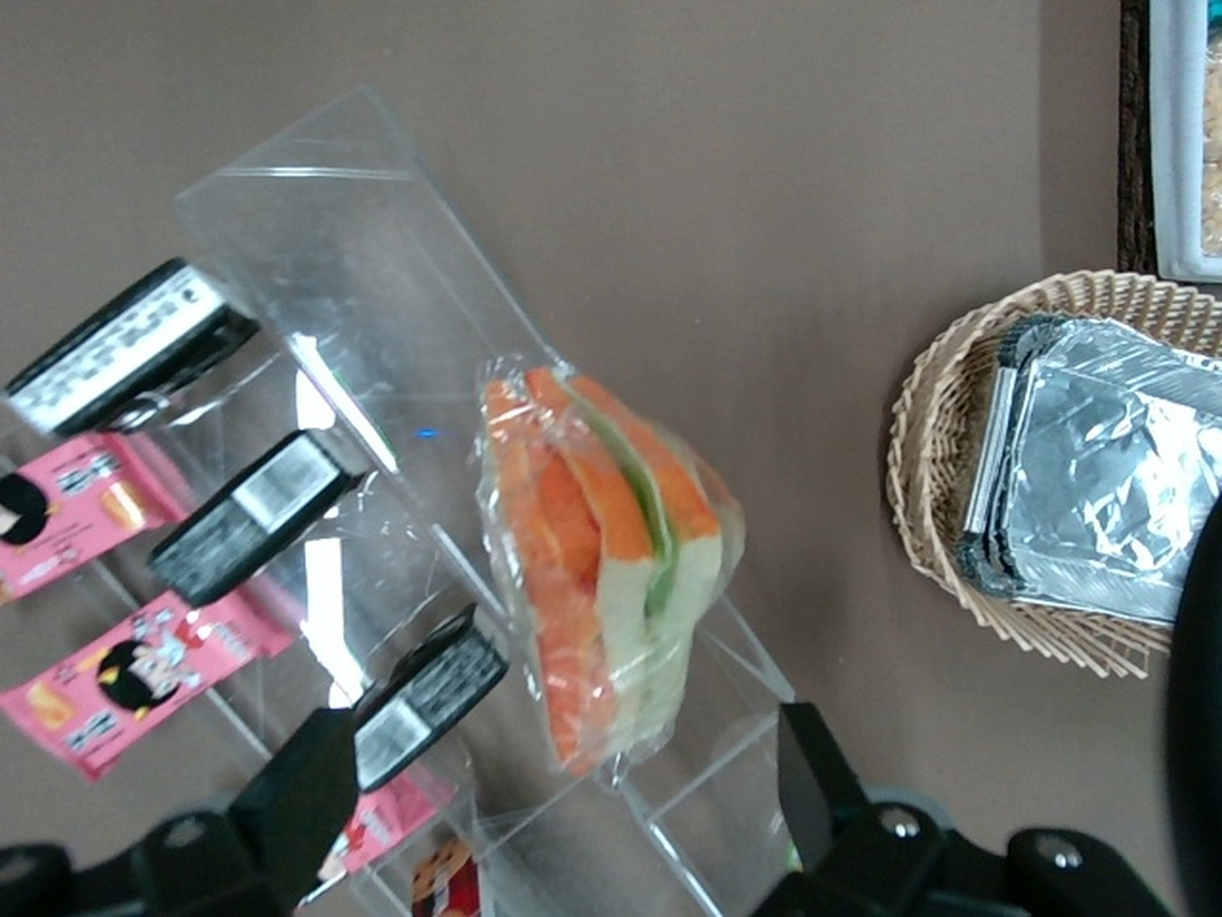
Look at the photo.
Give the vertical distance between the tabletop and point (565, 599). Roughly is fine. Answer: 24 cm.
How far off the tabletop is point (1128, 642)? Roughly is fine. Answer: 5 cm.
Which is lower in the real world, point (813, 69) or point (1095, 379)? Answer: Point (813, 69).
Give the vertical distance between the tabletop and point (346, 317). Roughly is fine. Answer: 15 cm.
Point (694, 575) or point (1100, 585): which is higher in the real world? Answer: Point (694, 575).
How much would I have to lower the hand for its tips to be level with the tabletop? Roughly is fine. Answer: 28 cm.
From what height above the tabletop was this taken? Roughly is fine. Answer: 43 cm.
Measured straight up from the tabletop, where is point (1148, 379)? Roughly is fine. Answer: 6 cm.
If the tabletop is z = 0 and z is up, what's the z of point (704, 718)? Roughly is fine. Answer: 0 cm.
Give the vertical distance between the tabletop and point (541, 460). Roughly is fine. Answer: 22 cm.
